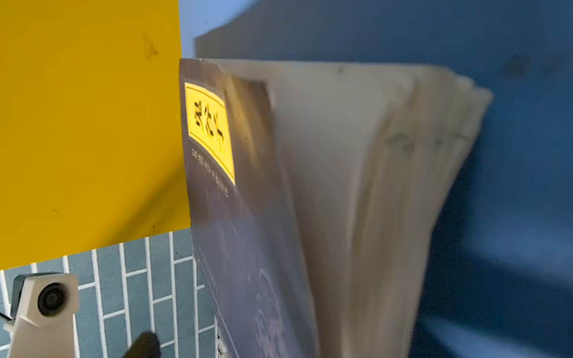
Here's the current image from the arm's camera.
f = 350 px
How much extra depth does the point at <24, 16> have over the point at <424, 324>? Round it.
I'd say 9 centimeters.
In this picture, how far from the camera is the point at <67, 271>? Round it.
Its depth is about 53 centimeters.
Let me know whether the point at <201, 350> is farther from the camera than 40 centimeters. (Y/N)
Y.
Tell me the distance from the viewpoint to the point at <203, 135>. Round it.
Maybe 15 centimeters.
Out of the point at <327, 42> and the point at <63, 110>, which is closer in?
That would be the point at <327, 42>.
